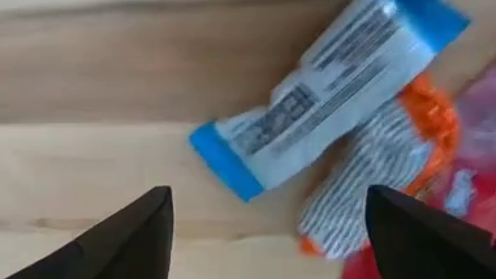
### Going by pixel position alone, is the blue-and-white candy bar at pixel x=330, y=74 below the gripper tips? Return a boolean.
False.

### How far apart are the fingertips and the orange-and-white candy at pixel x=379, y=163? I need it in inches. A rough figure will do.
2 inches.

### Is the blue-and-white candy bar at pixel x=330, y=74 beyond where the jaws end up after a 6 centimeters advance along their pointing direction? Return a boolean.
False

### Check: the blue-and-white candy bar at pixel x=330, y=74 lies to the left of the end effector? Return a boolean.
False

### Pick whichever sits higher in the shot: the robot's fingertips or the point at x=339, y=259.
The robot's fingertips.

